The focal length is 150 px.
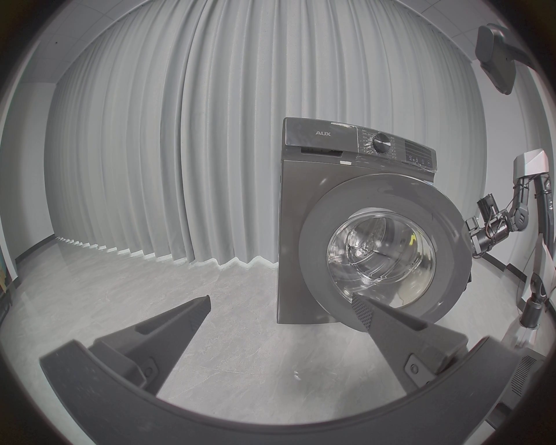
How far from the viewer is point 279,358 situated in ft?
1.602

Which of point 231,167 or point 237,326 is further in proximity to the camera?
point 231,167

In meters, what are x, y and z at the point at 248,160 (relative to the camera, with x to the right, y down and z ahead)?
(-0.185, -0.391, 0.902)

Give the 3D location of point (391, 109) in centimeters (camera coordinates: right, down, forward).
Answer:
(79.2, -78.5, 73.8)

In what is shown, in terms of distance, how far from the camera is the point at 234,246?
1099 mm

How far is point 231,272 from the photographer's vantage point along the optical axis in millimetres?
1020

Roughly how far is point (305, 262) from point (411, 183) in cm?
43.6

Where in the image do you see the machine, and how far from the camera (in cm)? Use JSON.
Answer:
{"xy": [312, 192], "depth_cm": 43.4}

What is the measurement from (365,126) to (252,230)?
1.039 meters

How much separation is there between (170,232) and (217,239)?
1.242 ft

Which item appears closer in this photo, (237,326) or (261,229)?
(237,326)

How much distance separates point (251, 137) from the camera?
861 millimetres

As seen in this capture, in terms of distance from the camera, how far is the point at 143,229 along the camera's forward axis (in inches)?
39.92

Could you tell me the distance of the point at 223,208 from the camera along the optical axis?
39.09 inches

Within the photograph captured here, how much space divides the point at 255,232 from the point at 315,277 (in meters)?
0.660

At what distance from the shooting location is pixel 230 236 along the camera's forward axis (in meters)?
1.083

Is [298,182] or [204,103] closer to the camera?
[298,182]

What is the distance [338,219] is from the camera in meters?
0.436
